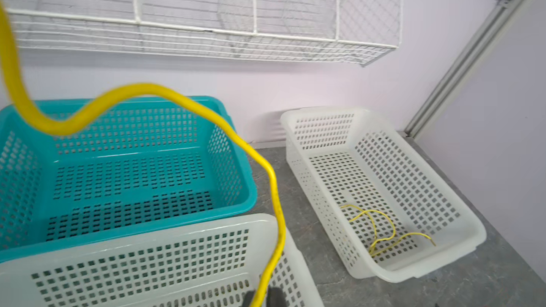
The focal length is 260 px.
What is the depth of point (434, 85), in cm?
72.3
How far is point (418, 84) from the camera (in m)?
0.696
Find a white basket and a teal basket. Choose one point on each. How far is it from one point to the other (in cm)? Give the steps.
White basket: at (353, 162), depth ≈ 63.3 cm
Teal basket: at (150, 170), depth ≈ 49.8 cm
Difference across the image ≈ 44.4 cm
Depth difference = 63.3 − 49.8 = 13.5 cm
Total distance = √(difference across the image² + depth difference²) = √(44.4² + 13.5²) = 46.4 cm
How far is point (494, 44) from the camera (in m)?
0.613
